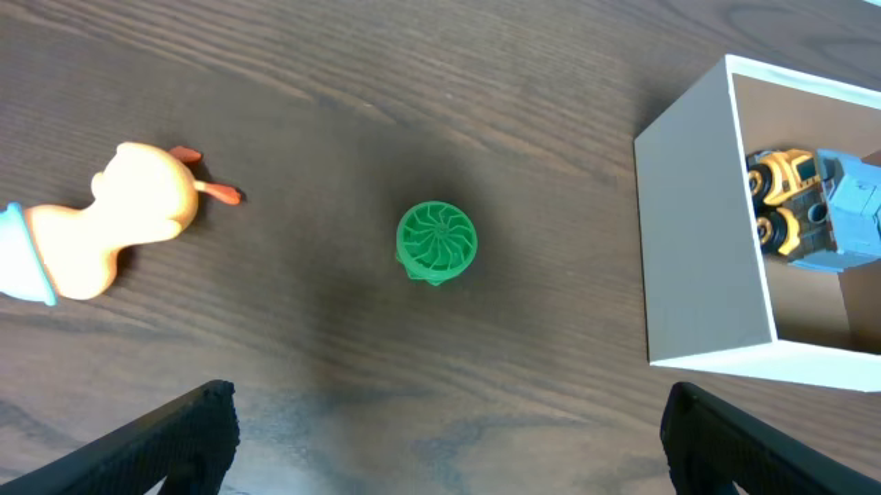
Which direction word would guide someone correctly about where the green round toy located at (435,228) is relative to the yellow duck toy located at (62,242), right or left?
right
If the gripper moved a little to the right in this view, would it get closer to the yellow duck toy located at (62,242)?
no
Sorting the image centre and the box located at (750,316) by x ascending, which comes first, the centre or the object?
the centre
